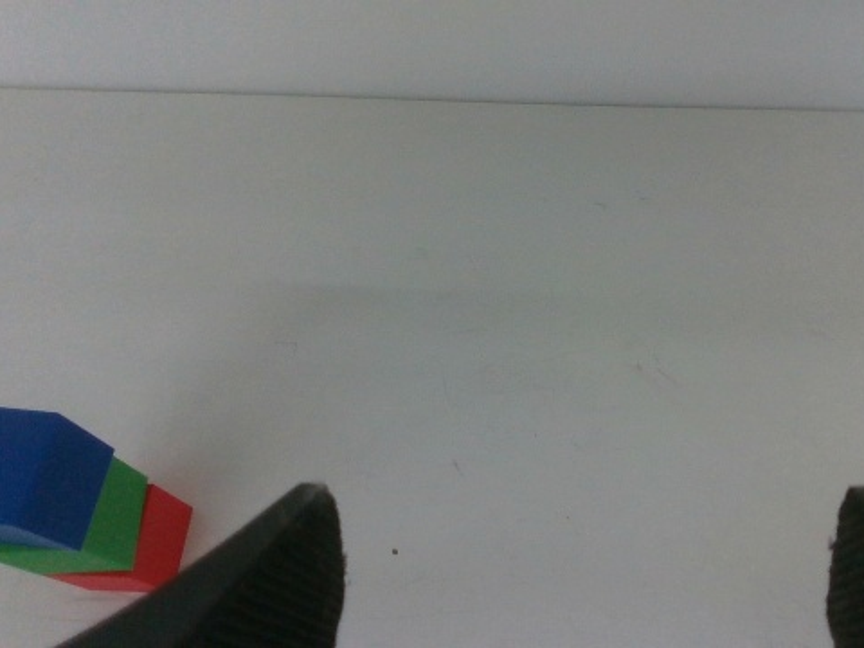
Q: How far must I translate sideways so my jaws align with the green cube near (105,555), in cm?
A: left by 21.6 cm
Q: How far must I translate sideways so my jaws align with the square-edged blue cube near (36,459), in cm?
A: left by 22.2 cm
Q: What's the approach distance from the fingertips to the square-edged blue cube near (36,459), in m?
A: around 0.204 m
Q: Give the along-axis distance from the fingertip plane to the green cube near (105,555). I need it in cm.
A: around 22.8 cm
